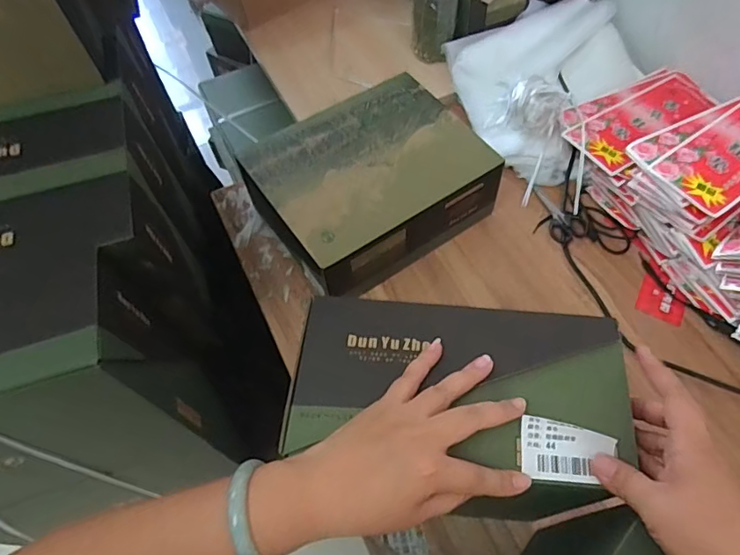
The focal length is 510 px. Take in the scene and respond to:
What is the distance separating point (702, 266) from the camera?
0.712m

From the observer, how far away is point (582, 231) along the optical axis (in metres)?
0.818

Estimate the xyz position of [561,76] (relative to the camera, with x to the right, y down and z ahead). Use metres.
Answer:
(0.377, -0.394, 0.968)

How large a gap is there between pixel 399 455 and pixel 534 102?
732mm

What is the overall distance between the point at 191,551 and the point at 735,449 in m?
0.697

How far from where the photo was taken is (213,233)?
97.4cm

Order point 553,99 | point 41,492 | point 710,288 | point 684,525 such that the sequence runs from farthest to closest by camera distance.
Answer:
point 553,99
point 710,288
point 41,492
point 684,525

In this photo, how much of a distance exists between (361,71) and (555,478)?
0.924 meters

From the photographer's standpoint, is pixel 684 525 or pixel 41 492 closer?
pixel 684 525

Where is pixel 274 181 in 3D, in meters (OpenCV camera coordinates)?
(-0.137, -0.141, 0.755)

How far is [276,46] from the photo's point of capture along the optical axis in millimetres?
1098

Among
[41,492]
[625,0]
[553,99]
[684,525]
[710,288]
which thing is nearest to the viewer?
[684,525]

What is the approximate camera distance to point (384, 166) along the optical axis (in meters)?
0.755

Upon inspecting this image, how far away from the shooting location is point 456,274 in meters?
0.798

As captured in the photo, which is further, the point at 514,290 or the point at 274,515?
the point at 514,290

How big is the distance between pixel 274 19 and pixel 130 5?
0.501m

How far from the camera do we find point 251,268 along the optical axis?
0.830 metres

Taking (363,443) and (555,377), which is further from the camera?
(555,377)

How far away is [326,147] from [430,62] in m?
0.416

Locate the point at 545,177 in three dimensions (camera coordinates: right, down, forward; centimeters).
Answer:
(31.3, -17.8, 87.9)

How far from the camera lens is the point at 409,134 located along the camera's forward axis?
78.4 cm

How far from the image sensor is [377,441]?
32.0 centimetres

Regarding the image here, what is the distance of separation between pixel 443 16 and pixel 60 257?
78.7cm
